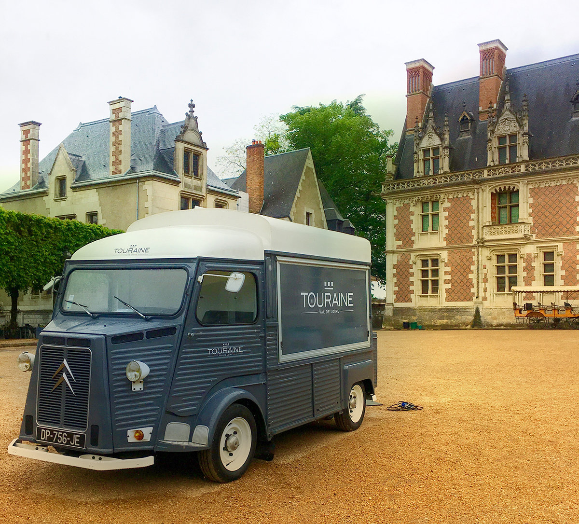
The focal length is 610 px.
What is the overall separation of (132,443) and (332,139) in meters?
39.7

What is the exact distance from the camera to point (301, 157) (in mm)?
40750

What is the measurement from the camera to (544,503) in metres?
5.44

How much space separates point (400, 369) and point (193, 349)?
10317 millimetres

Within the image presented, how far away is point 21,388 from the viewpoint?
1219 centimetres

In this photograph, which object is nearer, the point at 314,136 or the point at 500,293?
the point at 500,293

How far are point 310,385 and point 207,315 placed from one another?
6.49ft

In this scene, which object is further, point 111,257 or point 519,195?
point 519,195

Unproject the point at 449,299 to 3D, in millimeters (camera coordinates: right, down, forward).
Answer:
(9219, 2183, 35312)

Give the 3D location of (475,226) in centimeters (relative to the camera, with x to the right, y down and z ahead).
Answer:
(1051, -200, 3462)

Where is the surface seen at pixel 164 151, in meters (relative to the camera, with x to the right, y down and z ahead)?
(-6.48, -5.76, 31.84)

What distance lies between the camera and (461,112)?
125ft

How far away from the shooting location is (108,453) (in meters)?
5.28

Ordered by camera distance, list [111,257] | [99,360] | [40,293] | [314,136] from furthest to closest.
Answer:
[314,136] → [40,293] → [111,257] → [99,360]

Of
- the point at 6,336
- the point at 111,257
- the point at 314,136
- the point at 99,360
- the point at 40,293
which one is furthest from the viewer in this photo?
the point at 314,136

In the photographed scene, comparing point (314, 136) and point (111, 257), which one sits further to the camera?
point (314, 136)

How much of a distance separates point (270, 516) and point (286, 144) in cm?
4619

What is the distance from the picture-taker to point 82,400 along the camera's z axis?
5.39m

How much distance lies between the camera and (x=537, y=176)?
107ft

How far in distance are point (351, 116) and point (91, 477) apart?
4310 cm

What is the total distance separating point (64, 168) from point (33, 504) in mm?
29736

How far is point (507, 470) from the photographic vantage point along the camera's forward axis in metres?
6.49

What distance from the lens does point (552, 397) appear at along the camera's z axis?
10.9 metres
